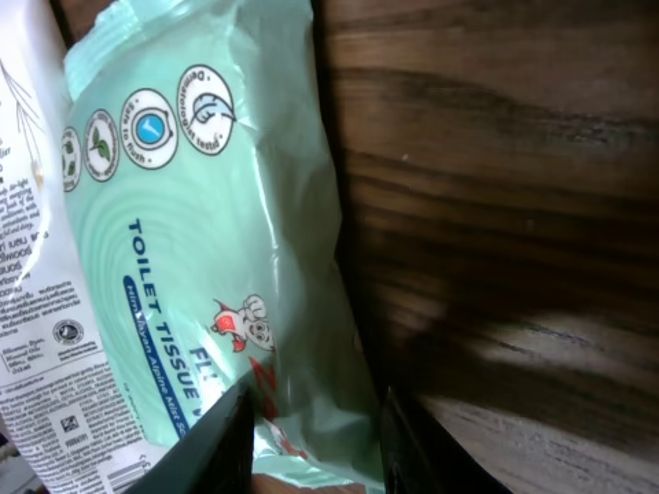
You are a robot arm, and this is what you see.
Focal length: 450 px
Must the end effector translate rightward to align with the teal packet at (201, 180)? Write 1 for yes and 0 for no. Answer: 0
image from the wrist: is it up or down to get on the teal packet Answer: up
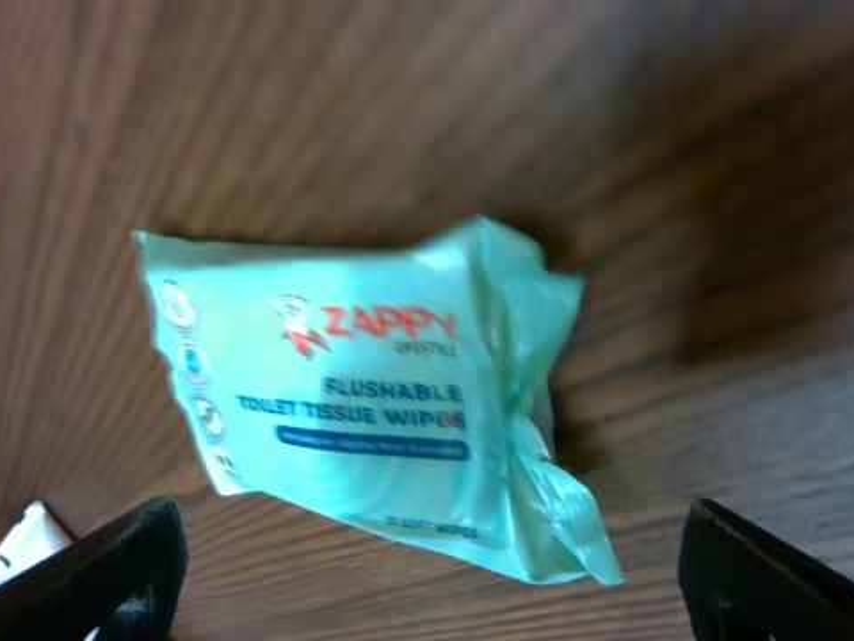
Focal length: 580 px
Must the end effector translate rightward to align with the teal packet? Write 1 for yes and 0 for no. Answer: 0
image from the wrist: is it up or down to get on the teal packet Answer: up
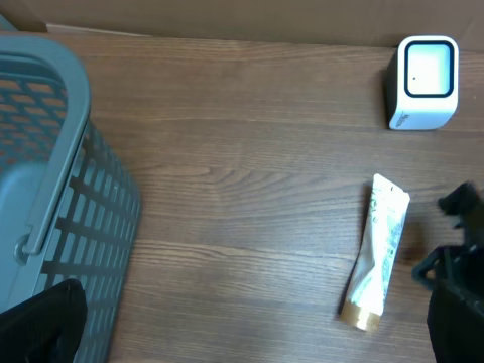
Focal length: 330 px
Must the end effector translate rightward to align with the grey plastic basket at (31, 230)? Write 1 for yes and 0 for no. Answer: 0
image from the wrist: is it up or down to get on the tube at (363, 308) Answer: down
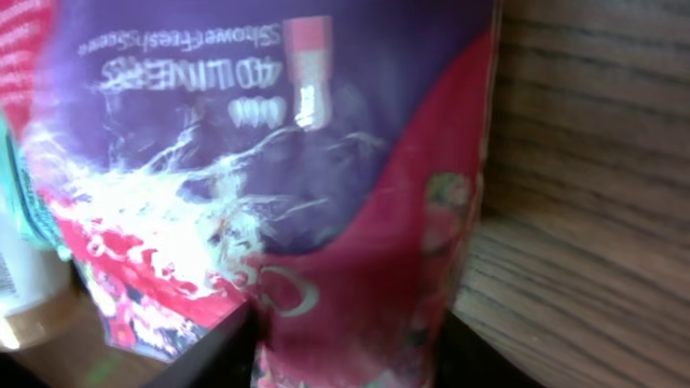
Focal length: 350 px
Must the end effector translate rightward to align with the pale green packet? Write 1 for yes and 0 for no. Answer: 0
